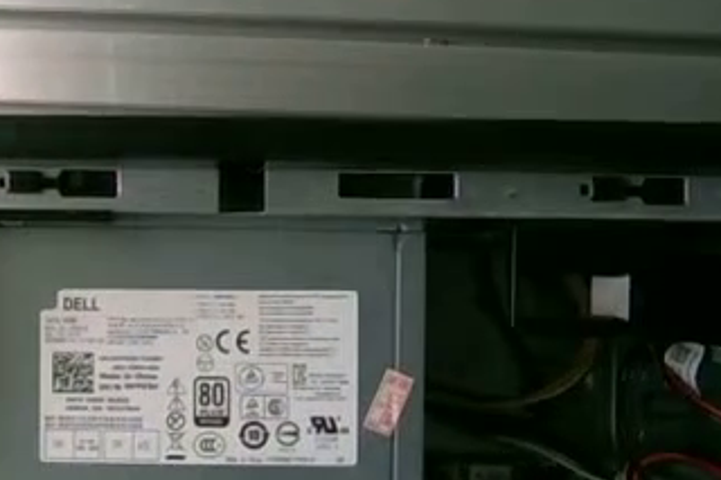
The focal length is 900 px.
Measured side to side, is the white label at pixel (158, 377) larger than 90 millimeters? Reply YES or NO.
NO
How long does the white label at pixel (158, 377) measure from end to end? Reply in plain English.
The estimate for the length of the white label at pixel (158, 377) is 77 millimeters.
